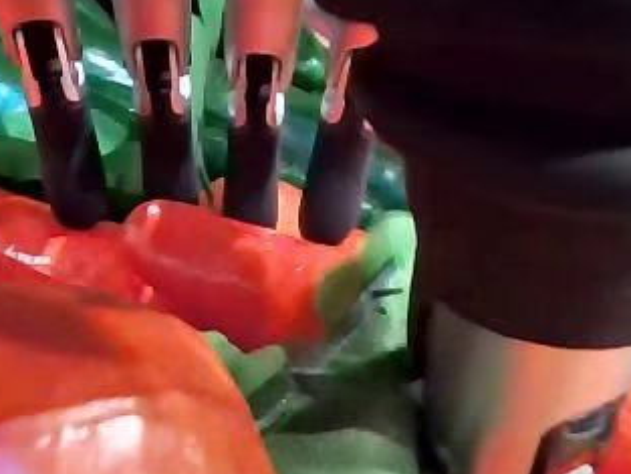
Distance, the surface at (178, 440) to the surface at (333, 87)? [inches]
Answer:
2.9 in
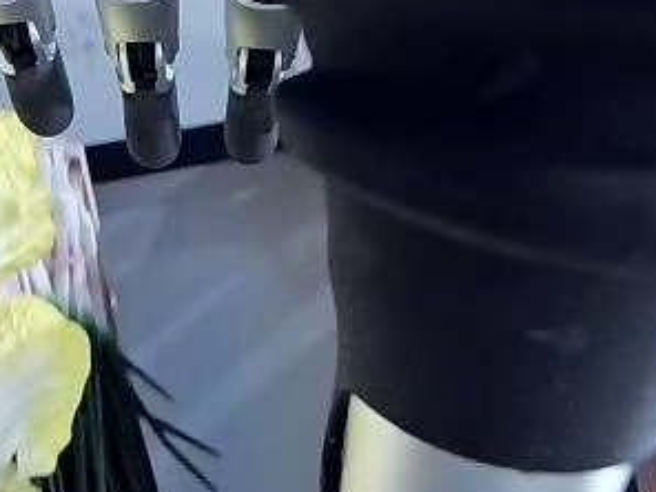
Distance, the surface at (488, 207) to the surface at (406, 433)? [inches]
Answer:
1.1 in
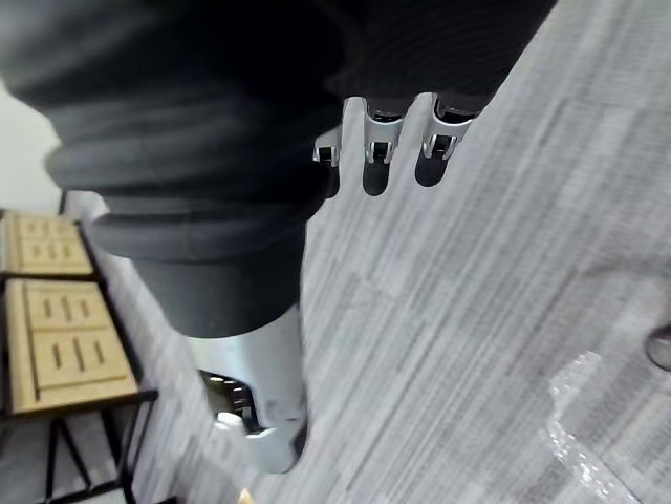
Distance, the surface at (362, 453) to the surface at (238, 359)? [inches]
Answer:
31.5 in
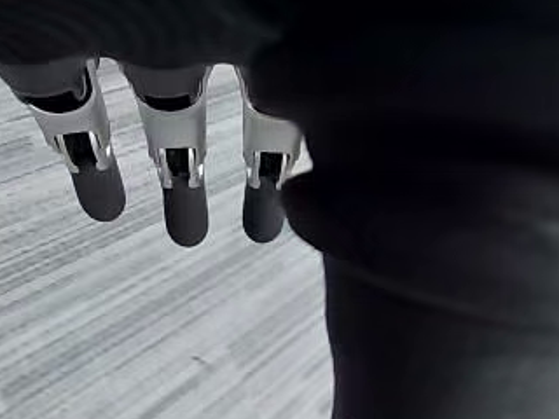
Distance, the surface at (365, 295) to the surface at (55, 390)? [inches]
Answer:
24.3 in
